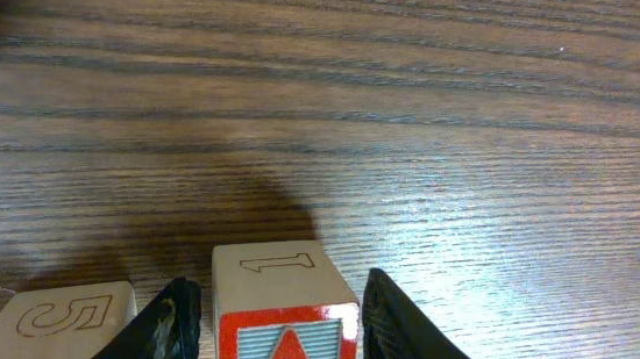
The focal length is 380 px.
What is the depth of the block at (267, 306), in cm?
7.7
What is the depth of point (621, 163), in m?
0.123
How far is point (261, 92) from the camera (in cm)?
9.8
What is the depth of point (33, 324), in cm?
8.6
